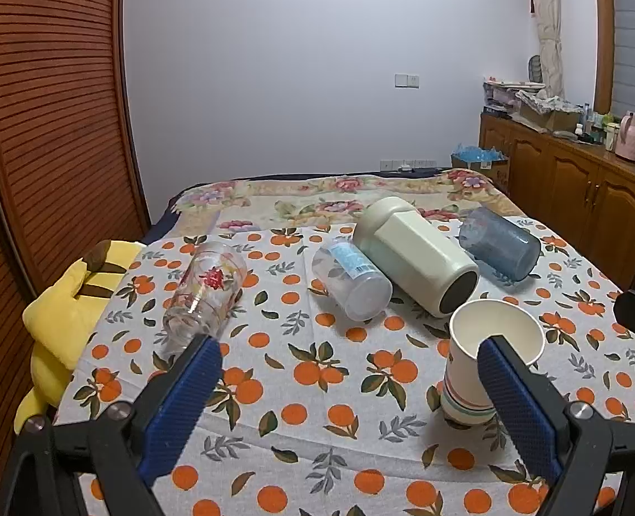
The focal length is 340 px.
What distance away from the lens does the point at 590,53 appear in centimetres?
130.3

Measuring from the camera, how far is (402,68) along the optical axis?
196.9 centimetres

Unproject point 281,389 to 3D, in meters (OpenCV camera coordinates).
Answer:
(-0.032, 0.112, 0.277)

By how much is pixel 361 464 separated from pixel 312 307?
18.6 centimetres

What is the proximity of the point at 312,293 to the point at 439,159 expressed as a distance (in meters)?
2.279

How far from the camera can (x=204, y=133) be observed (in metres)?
2.084

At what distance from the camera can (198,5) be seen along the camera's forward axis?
162.4 cm

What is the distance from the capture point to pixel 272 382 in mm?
283

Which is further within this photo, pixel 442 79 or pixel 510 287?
pixel 442 79

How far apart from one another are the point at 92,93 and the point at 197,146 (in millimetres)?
1302

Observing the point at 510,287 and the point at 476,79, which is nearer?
the point at 510,287

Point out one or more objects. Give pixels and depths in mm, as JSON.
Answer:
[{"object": "orange-print tablecloth", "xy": [332, 431], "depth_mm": 239}, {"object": "white paper cup", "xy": [465, 370], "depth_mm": 200}, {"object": "yellow plush", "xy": [70, 314], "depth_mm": 462}]

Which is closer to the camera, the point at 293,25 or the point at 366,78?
the point at 293,25

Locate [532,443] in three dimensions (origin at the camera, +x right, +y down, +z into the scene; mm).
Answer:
(53, 48, 64)

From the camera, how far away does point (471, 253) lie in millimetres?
434

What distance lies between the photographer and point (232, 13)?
5.528ft

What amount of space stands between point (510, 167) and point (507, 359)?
7.376 ft

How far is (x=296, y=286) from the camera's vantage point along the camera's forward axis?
40.4cm
